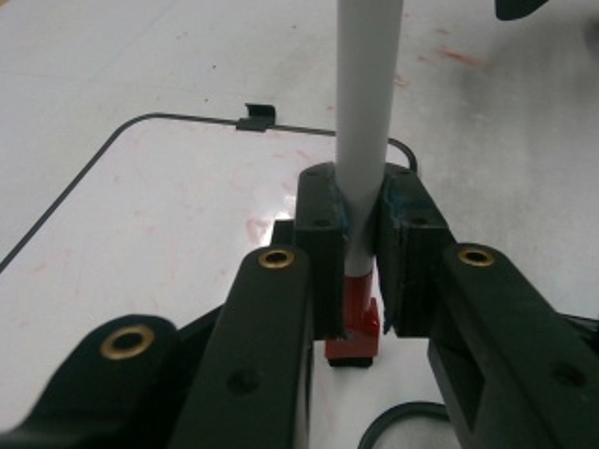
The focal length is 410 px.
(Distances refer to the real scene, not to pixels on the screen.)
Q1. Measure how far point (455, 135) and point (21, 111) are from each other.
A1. 0.256m

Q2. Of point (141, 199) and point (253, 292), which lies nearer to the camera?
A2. point (253, 292)

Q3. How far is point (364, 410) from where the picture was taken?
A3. 0.124m

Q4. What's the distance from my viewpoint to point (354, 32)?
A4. 0.070m

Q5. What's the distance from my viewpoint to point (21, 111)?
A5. 0.260m

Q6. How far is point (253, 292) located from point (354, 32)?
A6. 0.048m

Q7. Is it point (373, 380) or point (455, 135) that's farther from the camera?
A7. point (455, 135)

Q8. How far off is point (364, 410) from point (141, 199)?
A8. 0.136m

